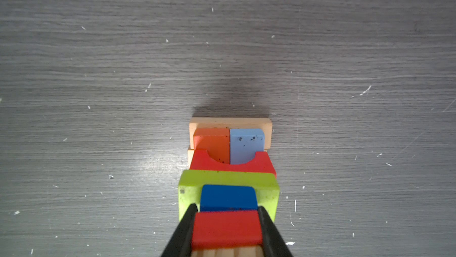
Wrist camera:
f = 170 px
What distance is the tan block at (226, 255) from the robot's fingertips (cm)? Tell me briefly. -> From the fingertips, the distance to the tan block at (226, 255) comes to 2.9 cm.
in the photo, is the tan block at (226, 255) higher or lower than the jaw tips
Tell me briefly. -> In the photo, the tan block at (226, 255) appears lower than the jaw tips.
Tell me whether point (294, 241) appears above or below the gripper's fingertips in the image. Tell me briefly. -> In the image, point (294, 241) is below the gripper's fingertips.
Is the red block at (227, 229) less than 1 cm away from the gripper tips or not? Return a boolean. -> False
